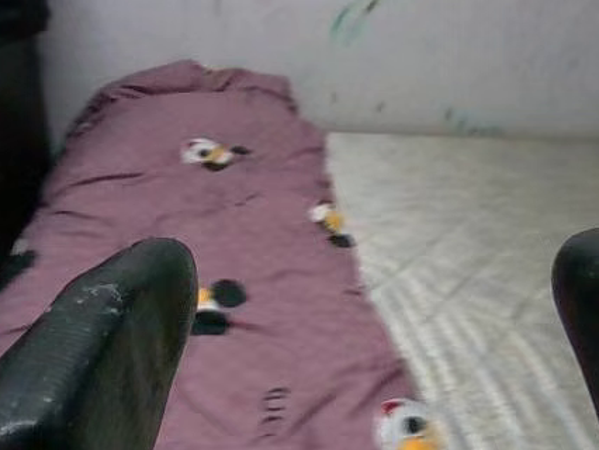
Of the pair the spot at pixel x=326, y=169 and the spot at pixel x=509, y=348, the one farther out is the spot at pixel x=326, y=169.
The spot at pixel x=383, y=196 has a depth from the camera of 1.078 metres.
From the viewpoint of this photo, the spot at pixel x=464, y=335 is 0.720 metres away.
